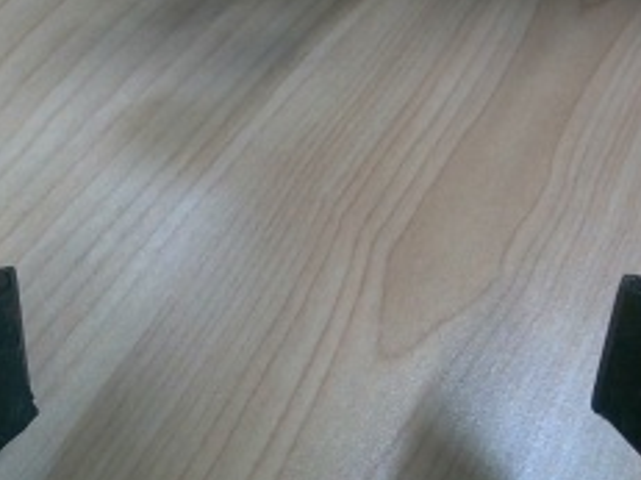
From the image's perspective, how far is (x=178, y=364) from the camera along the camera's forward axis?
11.3 cm

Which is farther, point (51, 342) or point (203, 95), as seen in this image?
point (203, 95)

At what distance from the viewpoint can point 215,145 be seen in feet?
0.461

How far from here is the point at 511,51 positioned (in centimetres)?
17.1

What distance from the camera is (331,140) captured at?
5.78 inches

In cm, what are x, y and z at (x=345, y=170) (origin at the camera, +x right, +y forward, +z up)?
(0.5, 14.3, 1.6)

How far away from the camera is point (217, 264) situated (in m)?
0.125

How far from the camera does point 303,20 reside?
16.6cm

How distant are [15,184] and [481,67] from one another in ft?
0.395

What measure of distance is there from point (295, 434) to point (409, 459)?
21 mm

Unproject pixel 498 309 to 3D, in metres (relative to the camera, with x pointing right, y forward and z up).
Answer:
(0.037, 0.130, -0.015)

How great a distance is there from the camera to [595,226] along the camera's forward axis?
146 mm

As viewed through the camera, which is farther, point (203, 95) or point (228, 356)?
point (203, 95)

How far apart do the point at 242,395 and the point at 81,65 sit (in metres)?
0.092

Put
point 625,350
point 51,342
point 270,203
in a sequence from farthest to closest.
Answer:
point 270,203 → point 51,342 → point 625,350

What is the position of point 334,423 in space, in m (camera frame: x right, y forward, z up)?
(0.002, 0.112, -0.034)

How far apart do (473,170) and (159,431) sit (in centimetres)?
9.3

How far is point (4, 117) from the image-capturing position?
13.5 cm

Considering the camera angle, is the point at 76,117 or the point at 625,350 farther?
the point at 76,117

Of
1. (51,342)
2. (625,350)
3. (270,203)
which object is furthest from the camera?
(270,203)

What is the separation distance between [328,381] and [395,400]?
0.013m

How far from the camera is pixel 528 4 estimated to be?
0.183 metres

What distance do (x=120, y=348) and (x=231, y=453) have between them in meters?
0.030
